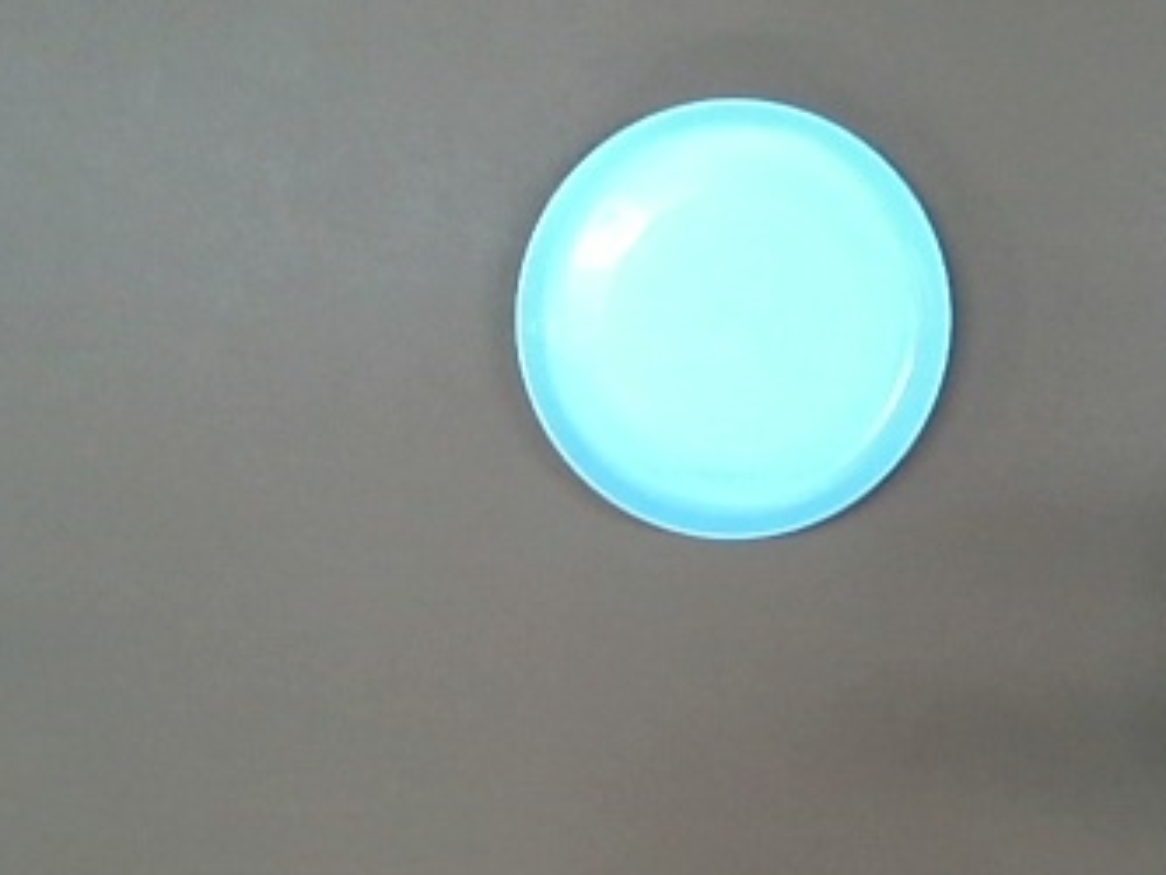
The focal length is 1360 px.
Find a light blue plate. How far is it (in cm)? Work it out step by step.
Pixel: (733, 320)
Opposite edges: (735, 99), (735, 540)
Span in pixels = 540 − 99 = 441 px
Real span ≈ 18.6 cm
Distance from the camera = focal length × real span ÷ span in pixels = 1360 × 18.6 ÷ 441 = 57.4 cm
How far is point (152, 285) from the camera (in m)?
0.600
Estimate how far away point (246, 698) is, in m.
0.630
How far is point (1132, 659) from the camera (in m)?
0.615
